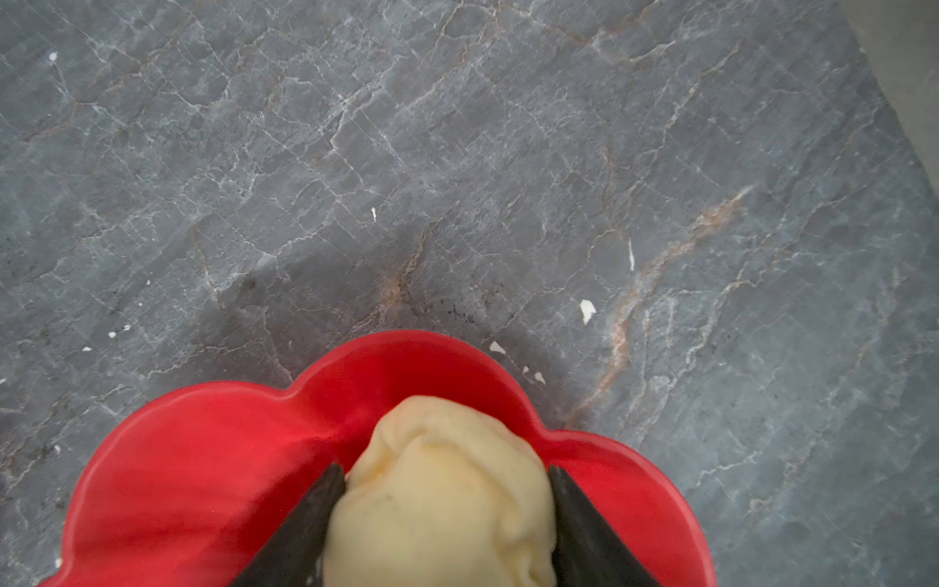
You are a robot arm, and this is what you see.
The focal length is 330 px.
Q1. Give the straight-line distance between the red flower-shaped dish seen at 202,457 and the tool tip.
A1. Distance is 3.6 in.

